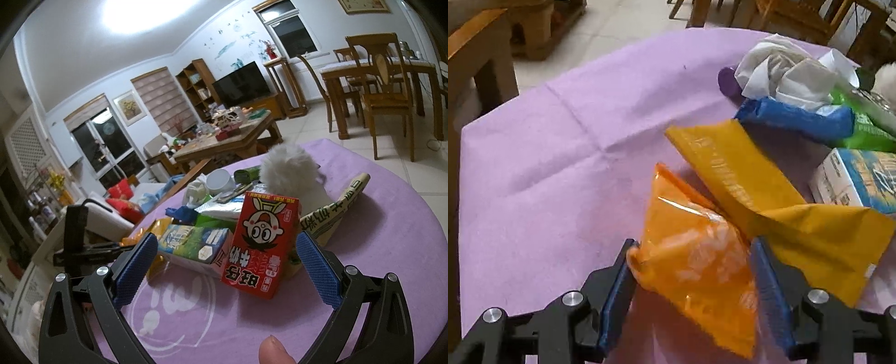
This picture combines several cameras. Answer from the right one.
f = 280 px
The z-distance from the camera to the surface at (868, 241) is 11.2 centimeters.
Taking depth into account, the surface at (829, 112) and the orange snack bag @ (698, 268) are 13.2 centimeters apart.
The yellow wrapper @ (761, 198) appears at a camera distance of 12.9 centimeters.
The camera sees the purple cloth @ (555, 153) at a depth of 15.0 centimeters.
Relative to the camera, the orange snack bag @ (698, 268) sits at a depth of 10.0 centimeters.
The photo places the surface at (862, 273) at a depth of 11.0 centimeters.
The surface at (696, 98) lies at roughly 20.1 centimeters from the camera.
